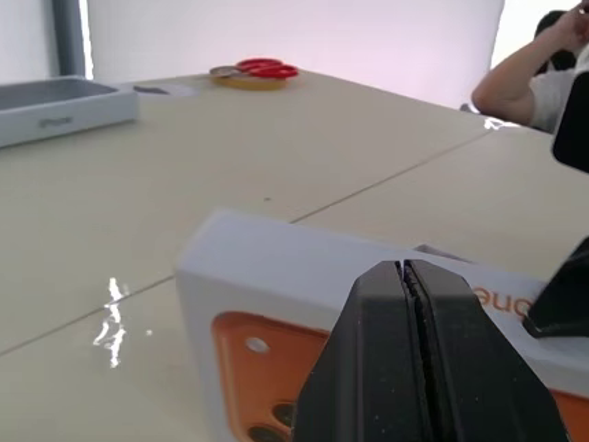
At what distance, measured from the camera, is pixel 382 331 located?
0.07 m

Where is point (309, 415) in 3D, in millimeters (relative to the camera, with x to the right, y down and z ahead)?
(2, 23, 63)

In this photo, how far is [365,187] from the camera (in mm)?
458

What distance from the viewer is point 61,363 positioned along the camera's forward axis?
243mm

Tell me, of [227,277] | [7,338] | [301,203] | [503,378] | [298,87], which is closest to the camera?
[503,378]

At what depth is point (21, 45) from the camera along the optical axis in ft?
2.88

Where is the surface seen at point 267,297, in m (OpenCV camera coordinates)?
(-0.007, 0.020, 0.140)

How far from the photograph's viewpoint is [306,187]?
1.468ft

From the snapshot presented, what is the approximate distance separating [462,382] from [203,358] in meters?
0.12

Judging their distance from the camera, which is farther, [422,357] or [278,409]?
[278,409]

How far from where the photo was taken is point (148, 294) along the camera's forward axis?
0.961 ft

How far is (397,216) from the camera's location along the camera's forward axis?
16.06 inches

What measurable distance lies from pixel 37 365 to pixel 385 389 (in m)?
0.22

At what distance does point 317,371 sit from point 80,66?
3.161 ft

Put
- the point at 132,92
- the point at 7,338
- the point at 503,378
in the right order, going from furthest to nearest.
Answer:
the point at 132,92, the point at 7,338, the point at 503,378

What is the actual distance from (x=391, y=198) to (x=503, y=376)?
15.09 inches

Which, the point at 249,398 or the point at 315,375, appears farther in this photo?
the point at 249,398

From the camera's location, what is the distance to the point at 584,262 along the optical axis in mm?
125

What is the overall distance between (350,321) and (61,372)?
0.663 ft

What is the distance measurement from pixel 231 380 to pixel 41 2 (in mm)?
889

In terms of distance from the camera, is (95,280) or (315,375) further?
(95,280)

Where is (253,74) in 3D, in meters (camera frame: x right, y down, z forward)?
(-0.057, -0.208, 0.786)

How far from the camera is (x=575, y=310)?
120 millimetres
